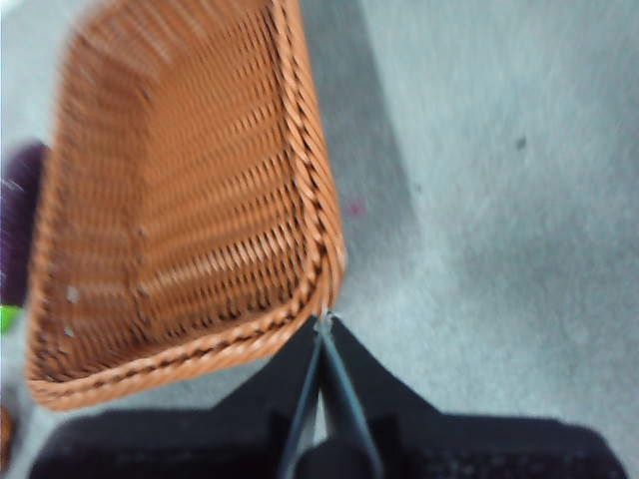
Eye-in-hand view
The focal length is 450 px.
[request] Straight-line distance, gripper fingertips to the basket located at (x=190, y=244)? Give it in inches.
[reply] 6.8 inches.
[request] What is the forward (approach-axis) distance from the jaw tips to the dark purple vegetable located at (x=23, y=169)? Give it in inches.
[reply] 9.3 inches.
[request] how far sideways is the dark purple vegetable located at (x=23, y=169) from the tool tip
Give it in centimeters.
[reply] Left by 23.8 centimeters.
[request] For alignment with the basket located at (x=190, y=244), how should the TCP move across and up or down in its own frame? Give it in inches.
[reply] Left by 3.4 inches, then down by 1.3 inches.
